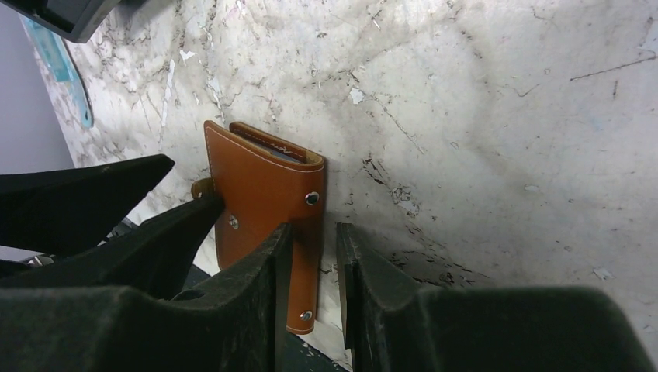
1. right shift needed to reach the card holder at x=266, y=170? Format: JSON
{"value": false}
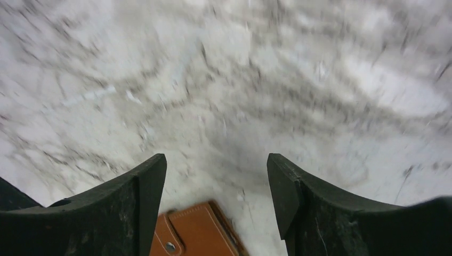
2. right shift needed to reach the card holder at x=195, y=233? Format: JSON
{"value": false}
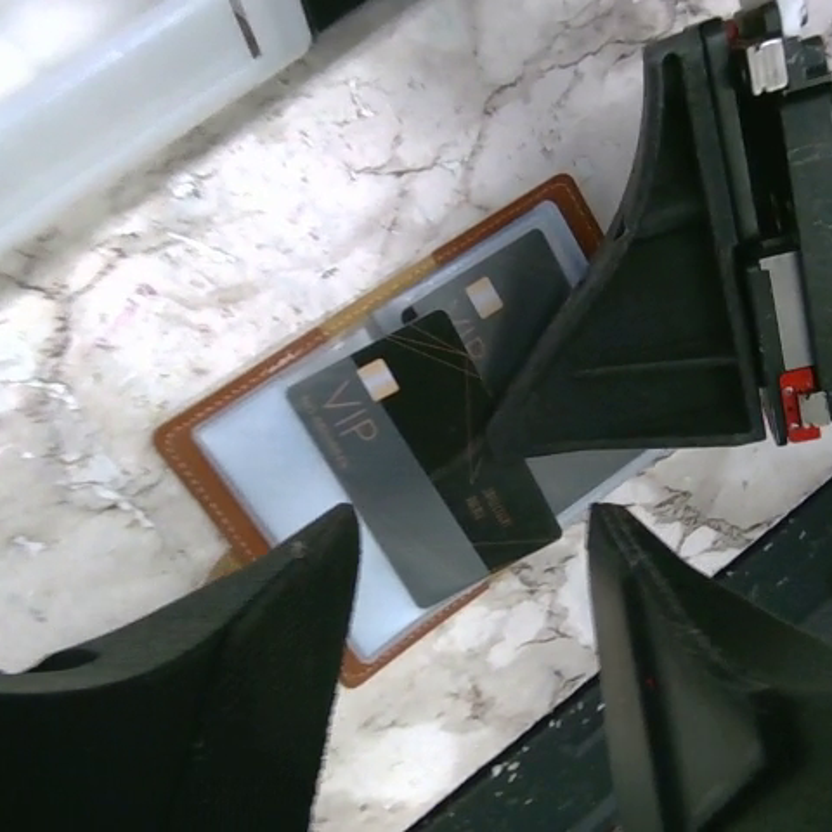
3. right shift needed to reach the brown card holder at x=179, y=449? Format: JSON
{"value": false}
